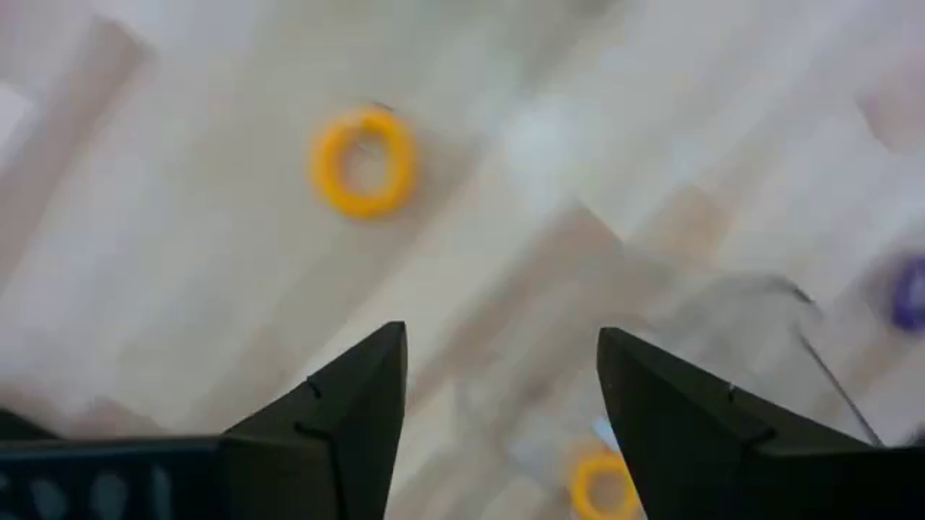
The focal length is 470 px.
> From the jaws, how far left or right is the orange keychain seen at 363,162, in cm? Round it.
7 centimeters left.
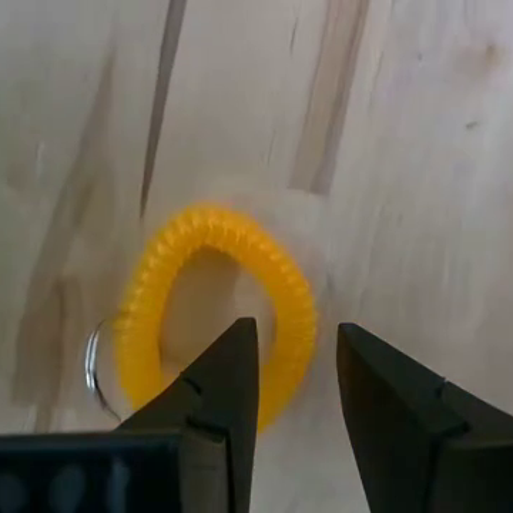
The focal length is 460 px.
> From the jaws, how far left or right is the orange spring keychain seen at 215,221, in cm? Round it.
2 centimeters left.
